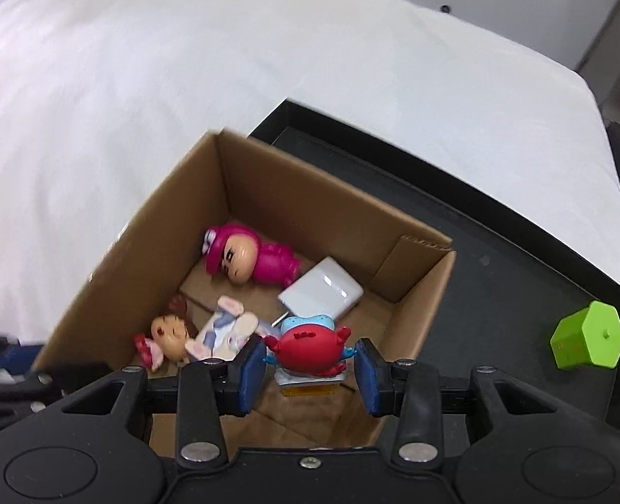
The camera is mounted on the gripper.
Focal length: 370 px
Point (468, 125) and point (493, 241) differ in depth, and the closer of them is point (493, 241).
Point (311, 112) and point (246, 154) differ in depth, and the closer of them is point (246, 154).
Measured in 3D, the distance from point (468, 125) to point (108, 217) is 15.4 inches.
The straight-line distance between point (48, 245) and point (493, 241) is 15.8 inches.
